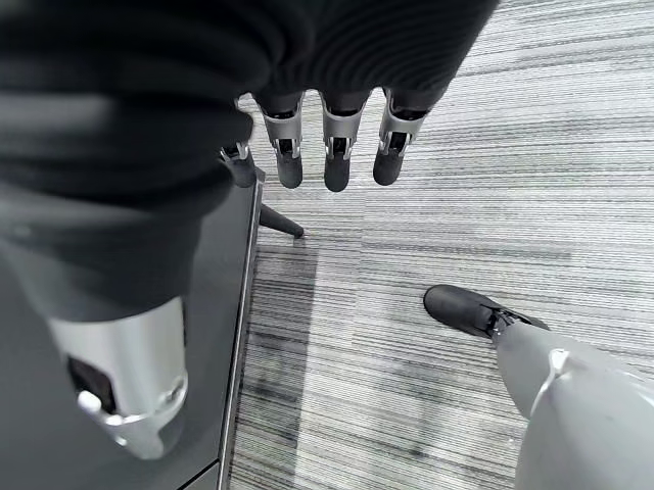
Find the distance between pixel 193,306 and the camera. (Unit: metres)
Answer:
About 0.346 m
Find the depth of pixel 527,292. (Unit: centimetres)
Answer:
About 49.6 cm
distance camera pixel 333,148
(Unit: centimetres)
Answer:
About 16.7 cm
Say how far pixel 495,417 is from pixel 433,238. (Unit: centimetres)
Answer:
About 29.0 cm
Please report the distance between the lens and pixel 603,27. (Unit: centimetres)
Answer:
About 49.6 cm
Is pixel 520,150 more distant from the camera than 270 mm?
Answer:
Yes
